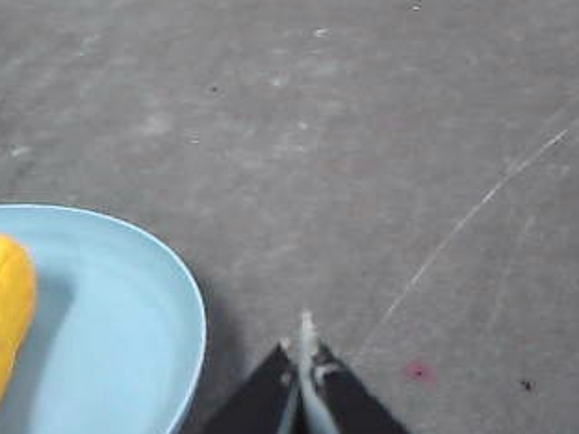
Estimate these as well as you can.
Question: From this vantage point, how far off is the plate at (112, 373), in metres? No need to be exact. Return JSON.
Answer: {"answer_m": 0.31}

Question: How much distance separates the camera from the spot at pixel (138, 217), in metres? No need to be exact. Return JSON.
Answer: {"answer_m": 0.40}

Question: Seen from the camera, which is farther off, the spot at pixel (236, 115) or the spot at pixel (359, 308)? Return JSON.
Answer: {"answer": "spot at pixel (236, 115)"}

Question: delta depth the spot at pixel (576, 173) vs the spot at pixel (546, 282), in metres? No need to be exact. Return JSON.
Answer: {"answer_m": 0.07}

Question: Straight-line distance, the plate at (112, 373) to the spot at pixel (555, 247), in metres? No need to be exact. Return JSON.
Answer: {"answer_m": 0.19}

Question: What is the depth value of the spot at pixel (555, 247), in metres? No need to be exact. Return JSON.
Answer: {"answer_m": 0.36}

